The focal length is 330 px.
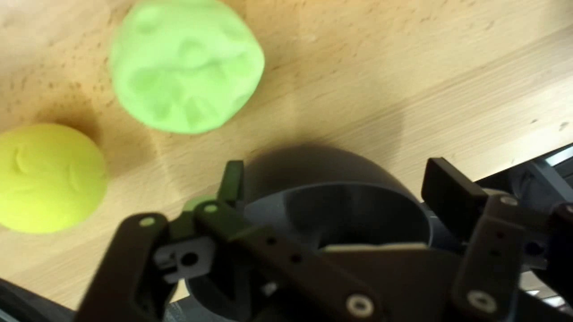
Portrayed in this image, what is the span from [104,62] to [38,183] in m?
0.071

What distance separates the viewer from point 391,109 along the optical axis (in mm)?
226

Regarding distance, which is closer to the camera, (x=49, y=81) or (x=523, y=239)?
(x=523, y=239)

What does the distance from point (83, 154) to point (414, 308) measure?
18.1cm

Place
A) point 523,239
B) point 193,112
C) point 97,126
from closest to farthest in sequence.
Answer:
point 523,239 < point 193,112 < point 97,126

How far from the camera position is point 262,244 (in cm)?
8.7

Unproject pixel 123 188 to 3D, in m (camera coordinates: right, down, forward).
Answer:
(-0.116, 0.019, 0.234)

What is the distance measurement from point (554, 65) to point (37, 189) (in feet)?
1.057

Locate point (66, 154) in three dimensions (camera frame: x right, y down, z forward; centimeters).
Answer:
(-11.7, -0.4, 17.4)

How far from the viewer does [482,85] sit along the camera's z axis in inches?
8.83

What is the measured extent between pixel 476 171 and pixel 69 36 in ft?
0.987

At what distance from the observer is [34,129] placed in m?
0.170

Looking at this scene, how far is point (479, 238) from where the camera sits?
88 mm

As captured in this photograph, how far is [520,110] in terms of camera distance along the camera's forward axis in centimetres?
24.3

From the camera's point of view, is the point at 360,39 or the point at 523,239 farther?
the point at 360,39

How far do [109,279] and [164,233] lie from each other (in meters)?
0.023

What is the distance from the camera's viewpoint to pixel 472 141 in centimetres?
25.4

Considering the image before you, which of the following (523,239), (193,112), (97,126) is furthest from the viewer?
(97,126)

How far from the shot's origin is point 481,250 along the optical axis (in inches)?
3.30

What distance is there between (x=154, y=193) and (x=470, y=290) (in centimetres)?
21.8

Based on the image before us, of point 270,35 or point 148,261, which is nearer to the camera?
point 148,261

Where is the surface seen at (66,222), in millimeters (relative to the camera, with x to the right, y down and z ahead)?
(-119, 33, 178)

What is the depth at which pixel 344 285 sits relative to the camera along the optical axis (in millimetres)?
73
